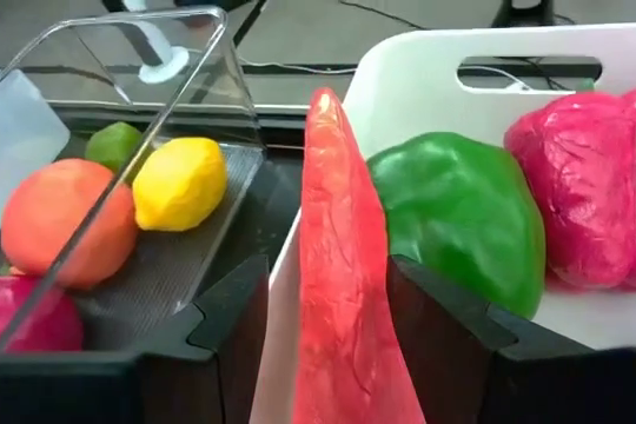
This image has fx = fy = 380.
**Which side edge of the image, left or right, would the white basket seen at (421, 81) reach if pushed sideways along the longest route out?**
left

**If this photo were rotated a quarter turn anticlockwise, which part would the white basket seen at (421, 81) end up in, top or bottom?**
top

